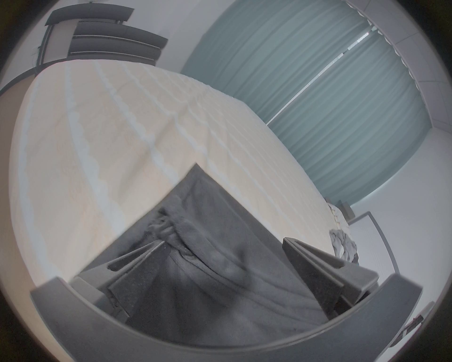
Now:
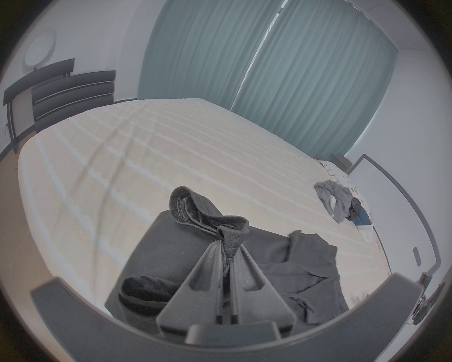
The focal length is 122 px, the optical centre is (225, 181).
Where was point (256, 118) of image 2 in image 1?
[286, 142]
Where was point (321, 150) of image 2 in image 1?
[332, 193]
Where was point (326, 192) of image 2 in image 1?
[338, 241]
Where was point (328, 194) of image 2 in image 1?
[340, 243]
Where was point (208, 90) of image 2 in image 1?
[252, 98]
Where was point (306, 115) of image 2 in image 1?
[333, 157]
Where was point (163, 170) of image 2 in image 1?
[249, 192]
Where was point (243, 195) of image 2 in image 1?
[300, 236]
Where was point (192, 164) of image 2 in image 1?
[268, 190]
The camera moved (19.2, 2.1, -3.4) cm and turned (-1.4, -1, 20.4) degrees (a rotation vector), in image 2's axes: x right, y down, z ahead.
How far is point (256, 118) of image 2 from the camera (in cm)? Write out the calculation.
Match in image 1: (286, 142)
Lens distortion: too large to triangulate
Estimated depth ≈ 141.5 cm
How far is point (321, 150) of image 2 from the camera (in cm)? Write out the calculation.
Match in image 1: (332, 193)
Lens distortion: too large to triangulate
Estimated depth ≈ 138.5 cm
